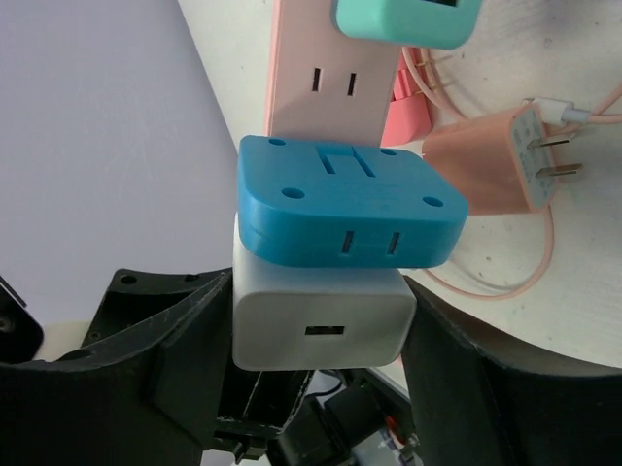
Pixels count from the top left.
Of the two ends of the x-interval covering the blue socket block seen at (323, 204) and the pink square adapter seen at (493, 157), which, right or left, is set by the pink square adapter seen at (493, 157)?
right
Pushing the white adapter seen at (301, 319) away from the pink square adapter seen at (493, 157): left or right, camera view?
left
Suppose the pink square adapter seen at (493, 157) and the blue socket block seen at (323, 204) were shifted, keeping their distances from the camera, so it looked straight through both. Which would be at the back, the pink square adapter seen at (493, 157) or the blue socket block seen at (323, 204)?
the pink square adapter
